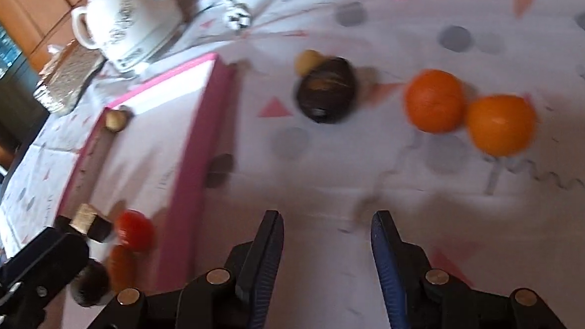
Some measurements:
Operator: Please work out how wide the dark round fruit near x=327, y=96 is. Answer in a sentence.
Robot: From the image, the width of the dark round fruit near x=327, y=96 is estimated at 1.8in.
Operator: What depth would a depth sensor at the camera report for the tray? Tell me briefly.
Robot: The depth at the tray is 8.0in.
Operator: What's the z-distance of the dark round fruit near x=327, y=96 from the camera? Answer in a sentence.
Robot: Measured from the camera, the dark round fruit near x=327, y=96 is 7.9in away.
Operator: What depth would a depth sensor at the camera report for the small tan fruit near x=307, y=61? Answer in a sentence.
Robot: The camera sees the small tan fruit near x=307, y=61 at a depth of 9.3in.
